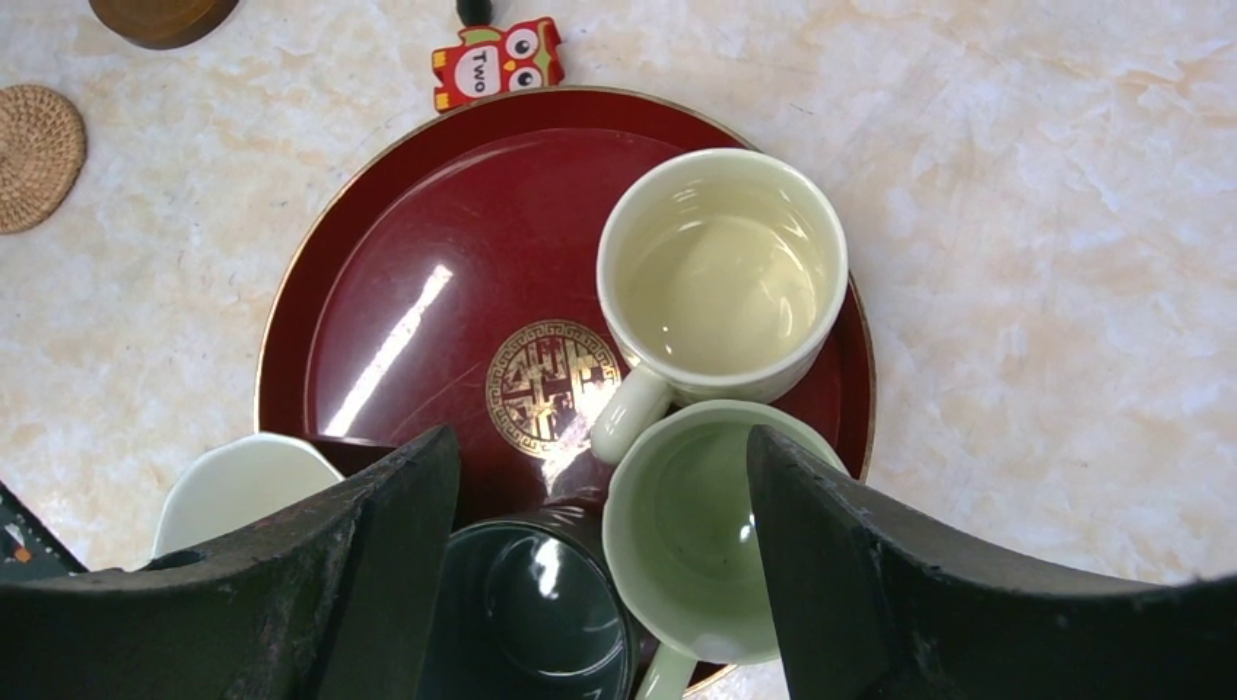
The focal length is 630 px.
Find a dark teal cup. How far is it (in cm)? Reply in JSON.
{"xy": [534, 638], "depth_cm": 29.4}
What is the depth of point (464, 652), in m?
0.274
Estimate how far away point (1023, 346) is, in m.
0.292
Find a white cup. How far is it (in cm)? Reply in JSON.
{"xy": [724, 270], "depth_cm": 31.5}
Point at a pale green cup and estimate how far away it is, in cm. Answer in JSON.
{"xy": [676, 521], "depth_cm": 24.9}
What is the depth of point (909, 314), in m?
0.302
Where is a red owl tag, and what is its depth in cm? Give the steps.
Pixel: (503, 61)
Opposite edges: (436, 74), (560, 43)
Span in the image = √((560 − 436)² + (74 − 43)²) = 128 px
Real span ≈ 7.0 cm
Depth = focal length × real span / span in the image = 630 × 7.0 / 128 = 34.5 cm
